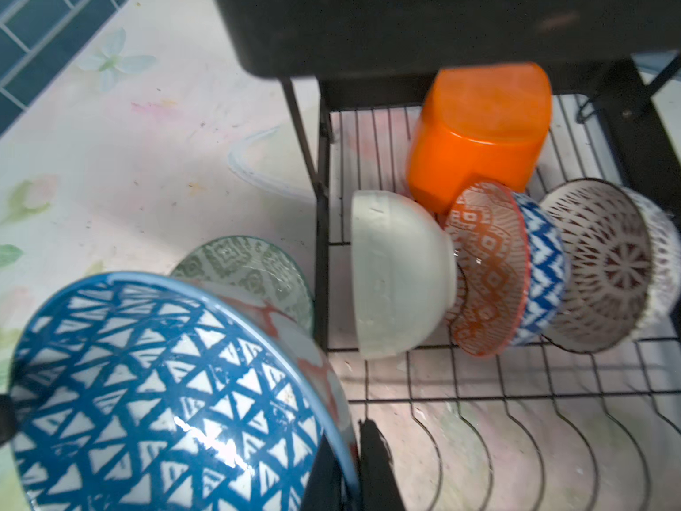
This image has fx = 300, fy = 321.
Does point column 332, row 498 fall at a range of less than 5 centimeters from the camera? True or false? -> False
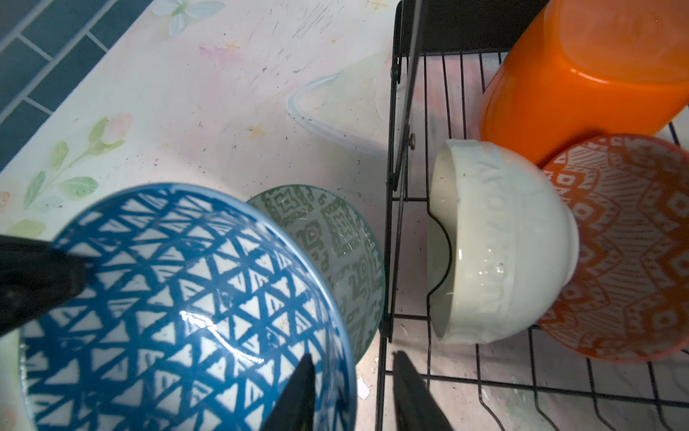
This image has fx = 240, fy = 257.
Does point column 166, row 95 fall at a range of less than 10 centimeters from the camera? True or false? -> False
